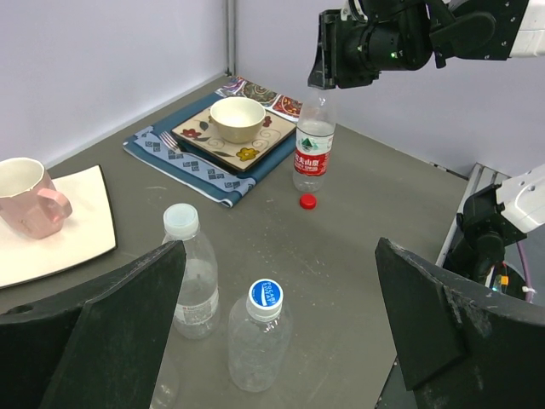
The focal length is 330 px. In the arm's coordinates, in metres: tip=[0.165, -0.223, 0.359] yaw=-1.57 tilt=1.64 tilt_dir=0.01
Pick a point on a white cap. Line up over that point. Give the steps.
White cap: at (180, 217)
Going straight down, the gripper lands: below the image
Error right in the image ≈ -0.085 m
Error up in the image ≈ 0.117 m
Image right, in the arm's axes = (cos(yaw), sin(yaw)) = (cos(-1.57), sin(-1.57)) = (0.001, -1.000)
Image up, in the arm's axes = (-sin(yaw), cos(yaw)) = (1.000, 0.001)
Move = error right · image right + error up · image up = -0.085 · (0.001, -1.000) + 0.117 · (1.000, 0.001) = (0.117, 0.085) m
Goal = tip + move = (0.165, -0.223) + (0.117, 0.085) = (0.282, -0.138) m
Distance to move = √(0.117² + 0.085²) = 0.145 m
Lined up to begin with (within 0.02 m)? 0.145 ≥ 0.02, so no
